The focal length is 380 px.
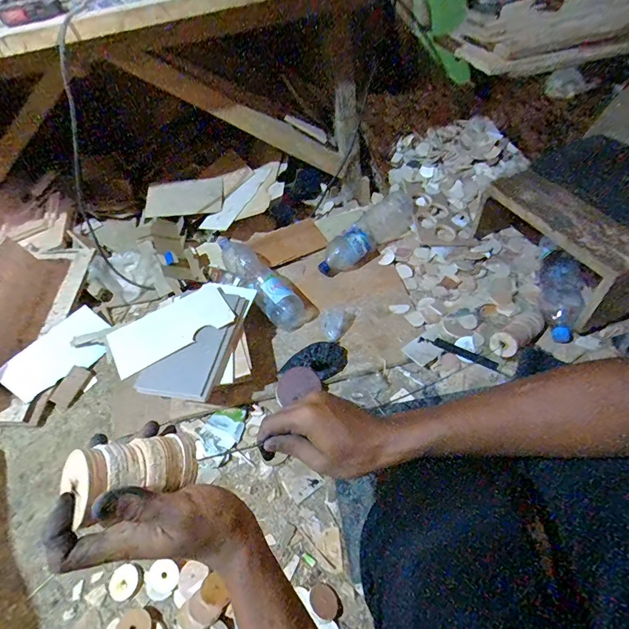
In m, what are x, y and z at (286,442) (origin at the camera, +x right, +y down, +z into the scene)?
(-0.026, 0.119, 0.354)

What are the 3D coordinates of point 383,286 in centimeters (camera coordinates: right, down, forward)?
(18.2, -7.5, 100.9)

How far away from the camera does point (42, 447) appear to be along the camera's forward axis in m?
0.832

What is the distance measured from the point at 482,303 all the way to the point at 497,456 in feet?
2.266

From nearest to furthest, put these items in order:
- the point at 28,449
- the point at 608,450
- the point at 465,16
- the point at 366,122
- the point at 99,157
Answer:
the point at 608,450
the point at 465,16
the point at 28,449
the point at 366,122
the point at 99,157

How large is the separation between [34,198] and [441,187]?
4.088 ft

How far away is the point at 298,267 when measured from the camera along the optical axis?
3.383ft

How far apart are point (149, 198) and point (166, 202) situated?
5.3 cm

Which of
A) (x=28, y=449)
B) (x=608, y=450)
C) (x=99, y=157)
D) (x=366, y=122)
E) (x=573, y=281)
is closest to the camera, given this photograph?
(x=608, y=450)

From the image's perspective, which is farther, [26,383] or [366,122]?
[366,122]

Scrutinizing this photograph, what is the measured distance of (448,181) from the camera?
113.0 cm

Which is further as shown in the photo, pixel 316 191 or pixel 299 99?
pixel 316 191

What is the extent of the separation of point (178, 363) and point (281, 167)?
655mm

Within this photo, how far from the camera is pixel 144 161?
113.6cm

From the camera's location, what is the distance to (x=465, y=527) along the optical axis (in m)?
0.352

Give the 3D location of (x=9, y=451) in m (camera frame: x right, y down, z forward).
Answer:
(-0.686, 0.309, 0.855)

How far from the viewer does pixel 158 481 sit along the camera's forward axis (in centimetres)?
27.4

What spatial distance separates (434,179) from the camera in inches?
44.40

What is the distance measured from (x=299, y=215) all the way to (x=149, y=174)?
0.469 m

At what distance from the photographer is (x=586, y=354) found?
877 mm

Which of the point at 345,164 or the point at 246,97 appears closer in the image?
the point at 246,97

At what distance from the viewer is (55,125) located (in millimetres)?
1087

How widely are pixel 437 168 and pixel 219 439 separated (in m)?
0.959
